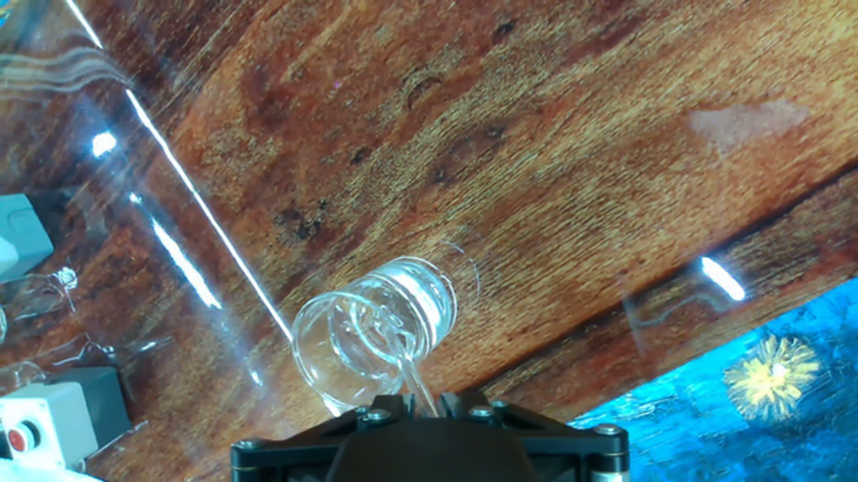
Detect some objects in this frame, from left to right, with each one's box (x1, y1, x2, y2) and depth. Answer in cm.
clear glass cup: [0, 269, 76, 344], 68.7 cm
white and gray box: [0, 367, 131, 469], 60.0 cm
clear glass cup: [0, 362, 46, 396], 72.7 cm

